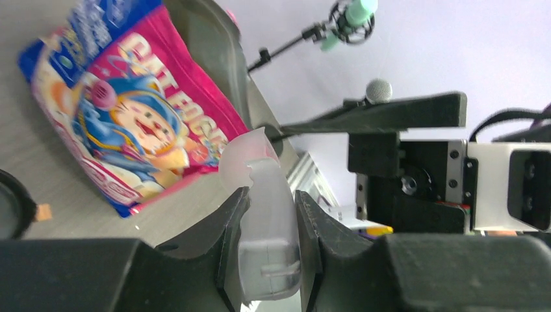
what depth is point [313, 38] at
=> Estimated at 575 millimetres.
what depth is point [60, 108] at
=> Estimated at 355 millimetres.
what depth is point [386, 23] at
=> Estimated at 659 millimetres.
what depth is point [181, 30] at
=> Estimated at 367 millimetres.
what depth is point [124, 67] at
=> Estimated at 284 millimetres.
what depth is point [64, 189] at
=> Estimated at 431 millimetres.
